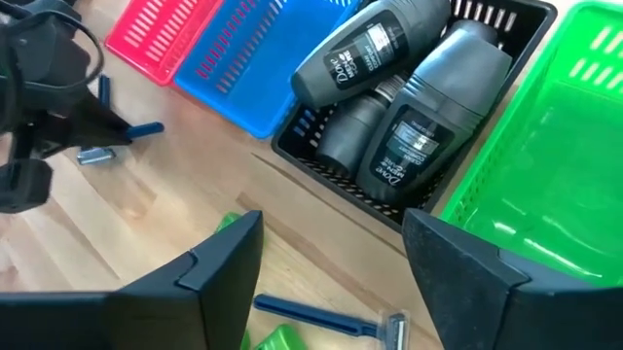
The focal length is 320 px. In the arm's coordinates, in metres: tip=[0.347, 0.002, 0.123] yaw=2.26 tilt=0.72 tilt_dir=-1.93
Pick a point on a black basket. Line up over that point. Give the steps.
Black basket: at (450, 173)
Going straight down, the gripper lands at: (399, 241)
Offset right in the picture ≈ 0.037 m
Offset up in the picture ≈ 0.034 m
Picture right, in the arm's axes = (cos(yaw), sin(yaw)) = (cos(2.26), sin(2.26)) = (-0.636, 0.772)
Picture up, in the arm's axes = (-sin(yaw), cos(yaw)) = (-0.772, -0.636)
Move = offset right * picture right + offset up * picture up = 0.037 * (-0.636, 0.772) + 0.034 * (-0.772, -0.636) = (-0.050, 0.007) m
Goal = tip + move = (0.347, 0.002) + (-0.050, 0.007) = (0.297, 0.009) m
Length of the move = sqrt((-0.050)^2 + 0.007^2) = 0.050 m
Lined up before moving (within 0.02 m)? 0.050 >= 0.02, so no
